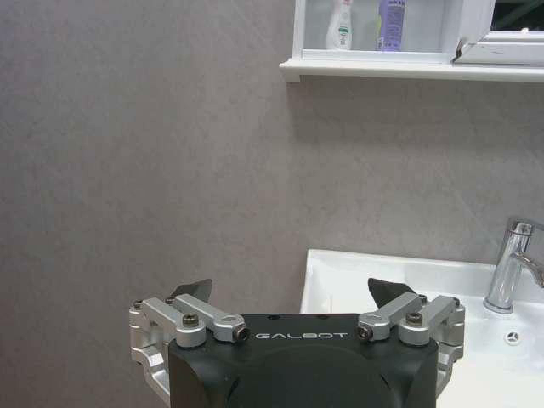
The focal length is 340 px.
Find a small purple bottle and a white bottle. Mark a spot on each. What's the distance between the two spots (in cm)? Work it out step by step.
Small purple bottle: pixel (388, 29), depth ≈ 59.6 cm
White bottle: pixel (338, 36), depth ≈ 60.4 cm
Offset across the image ≈ 8.7 cm
Depth offset = 60.4 - 59.6 = 0.8 cm
Straight-line distance = √(offset across the image² + depth offset²) = √(8.7² + 0.8²) = 8.7 cm
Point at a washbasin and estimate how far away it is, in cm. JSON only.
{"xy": [499, 373], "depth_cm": 61.8}
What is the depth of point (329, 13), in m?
0.664
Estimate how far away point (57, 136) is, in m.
0.791
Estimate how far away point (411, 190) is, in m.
0.714
